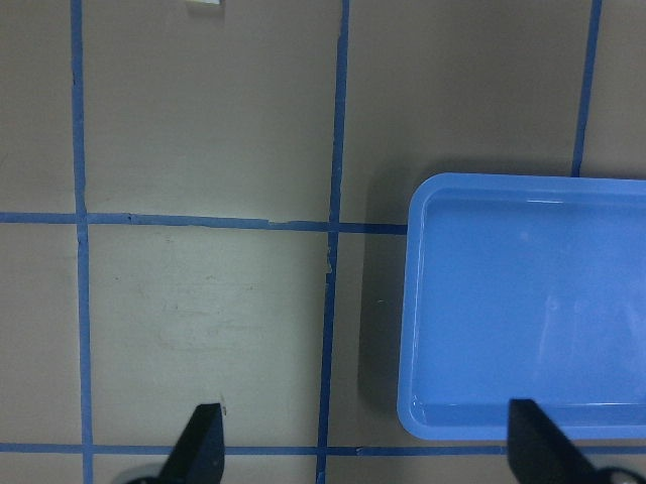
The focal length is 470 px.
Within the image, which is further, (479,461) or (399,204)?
(479,461)

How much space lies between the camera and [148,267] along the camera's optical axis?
0.454 meters

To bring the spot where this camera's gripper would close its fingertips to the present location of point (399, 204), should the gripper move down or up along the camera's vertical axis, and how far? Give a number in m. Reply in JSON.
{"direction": "up", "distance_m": 0.097}

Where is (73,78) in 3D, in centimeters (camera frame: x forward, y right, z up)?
(42.5, -23.0, 15.1)

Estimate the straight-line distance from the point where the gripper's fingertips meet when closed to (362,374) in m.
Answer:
0.334

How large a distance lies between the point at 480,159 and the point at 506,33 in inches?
4.73

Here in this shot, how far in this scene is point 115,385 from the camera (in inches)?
18.46

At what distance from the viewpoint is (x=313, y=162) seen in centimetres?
45.0

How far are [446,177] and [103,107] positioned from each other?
0.322 m

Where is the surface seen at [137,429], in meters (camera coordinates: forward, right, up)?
(0.477, -0.192, -0.189)

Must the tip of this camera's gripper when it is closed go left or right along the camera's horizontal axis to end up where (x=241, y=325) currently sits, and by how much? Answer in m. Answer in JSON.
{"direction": "left", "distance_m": 0.096}

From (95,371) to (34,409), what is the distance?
73 mm

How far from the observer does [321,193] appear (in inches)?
17.91

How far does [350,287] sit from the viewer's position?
18.51 inches

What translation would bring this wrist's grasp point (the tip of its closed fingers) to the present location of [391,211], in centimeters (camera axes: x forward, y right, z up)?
(30.1, 5.2, 9.0)

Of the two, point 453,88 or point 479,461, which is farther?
point 479,461

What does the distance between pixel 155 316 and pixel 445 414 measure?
1.017 ft

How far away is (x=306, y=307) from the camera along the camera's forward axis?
0.470 meters

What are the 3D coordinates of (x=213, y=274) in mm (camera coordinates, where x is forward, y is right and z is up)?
(459, -110, -30)

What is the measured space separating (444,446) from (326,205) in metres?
0.289

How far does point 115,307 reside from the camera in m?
0.458

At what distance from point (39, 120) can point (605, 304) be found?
58.5 centimetres

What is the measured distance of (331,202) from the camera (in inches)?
17.99

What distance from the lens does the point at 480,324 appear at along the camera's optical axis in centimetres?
48.3

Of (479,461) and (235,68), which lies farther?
(479,461)
